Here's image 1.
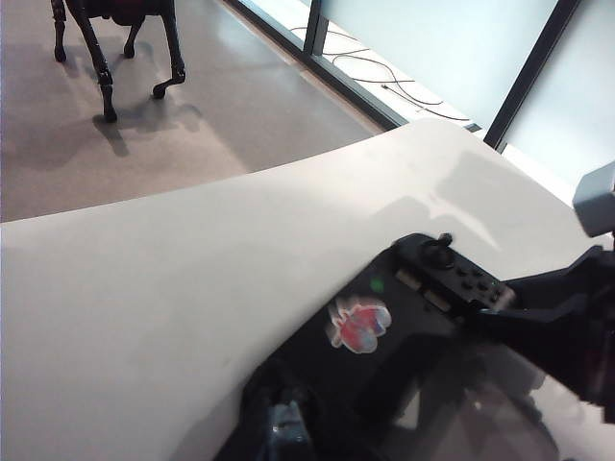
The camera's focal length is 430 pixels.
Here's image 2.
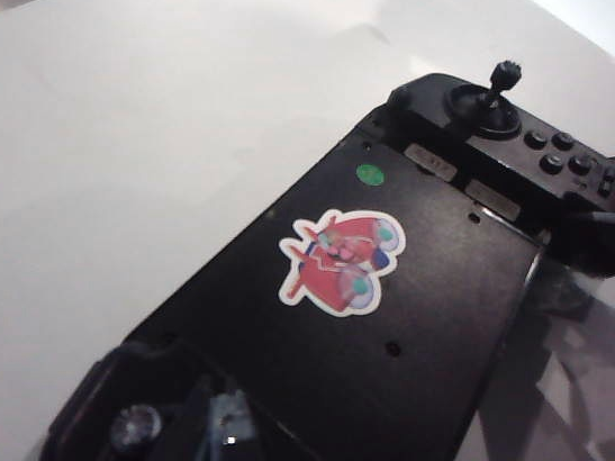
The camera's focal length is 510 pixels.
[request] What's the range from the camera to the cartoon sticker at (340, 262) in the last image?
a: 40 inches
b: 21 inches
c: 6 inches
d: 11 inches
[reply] c
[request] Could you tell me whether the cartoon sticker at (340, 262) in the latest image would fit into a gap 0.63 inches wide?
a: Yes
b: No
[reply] b
